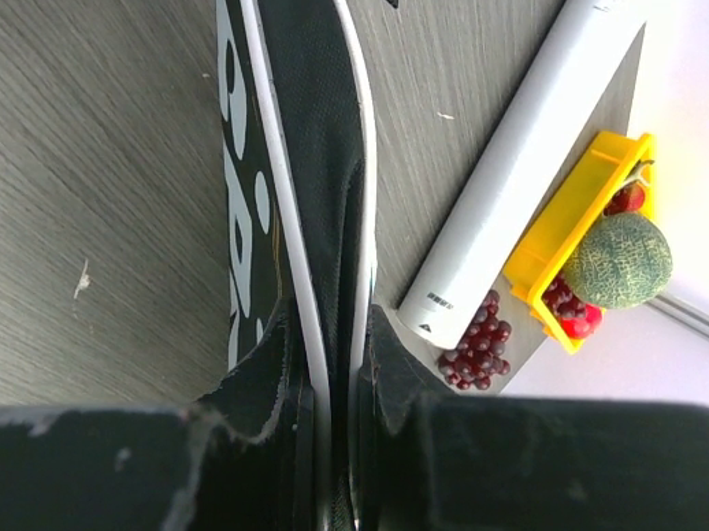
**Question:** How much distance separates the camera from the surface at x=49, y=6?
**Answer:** Approximately 8.1 inches

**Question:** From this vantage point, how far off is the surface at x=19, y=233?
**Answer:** Approximately 9.7 inches

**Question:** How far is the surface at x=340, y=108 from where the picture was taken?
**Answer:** Approximately 5.3 inches

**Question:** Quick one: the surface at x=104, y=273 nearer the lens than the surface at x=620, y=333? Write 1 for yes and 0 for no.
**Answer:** 1

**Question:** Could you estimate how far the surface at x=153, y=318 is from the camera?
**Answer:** Approximately 12.9 inches

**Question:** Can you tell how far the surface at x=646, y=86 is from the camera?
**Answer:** Approximately 27.2 inches

